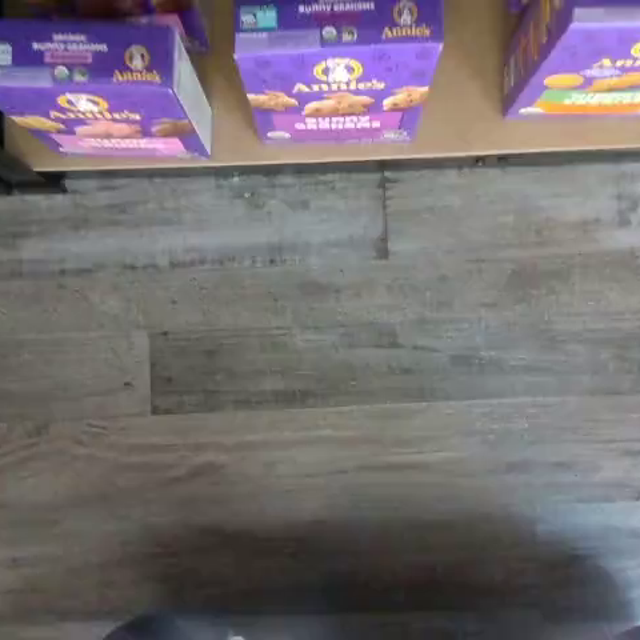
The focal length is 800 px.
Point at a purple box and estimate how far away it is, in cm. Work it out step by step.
Location: (342, 70)
Edge pixels: (240, 71), (434, 71)
Apparent size = 434 - 240 = 194 px
Real size ≈ 13.6 cm
Depth = focal length * real size / apparent size = 800 * 13.6 / 194 = 56.1 cm
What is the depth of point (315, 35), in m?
0.532
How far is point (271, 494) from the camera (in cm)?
77.8
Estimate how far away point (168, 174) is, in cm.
80.8
